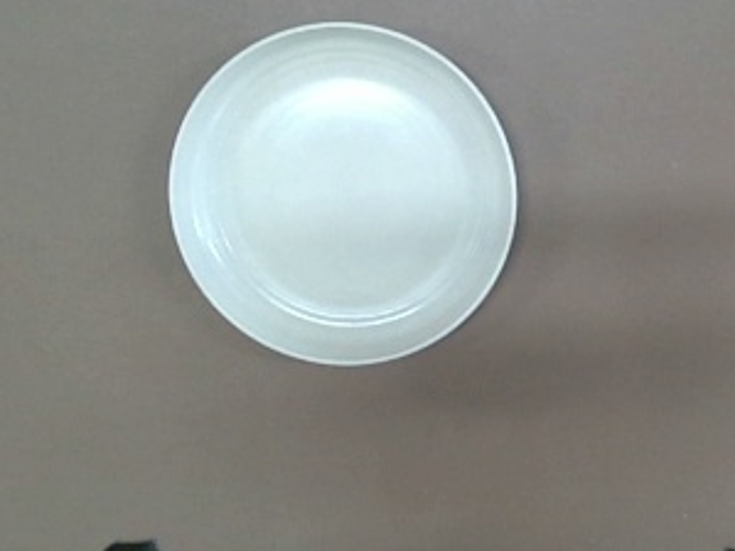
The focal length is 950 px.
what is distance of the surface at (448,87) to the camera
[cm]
54.0
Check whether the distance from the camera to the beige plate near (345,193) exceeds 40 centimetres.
Yes.
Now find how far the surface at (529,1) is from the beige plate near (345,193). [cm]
15.6
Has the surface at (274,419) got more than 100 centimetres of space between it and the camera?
No.
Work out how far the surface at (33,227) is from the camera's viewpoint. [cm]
60.5
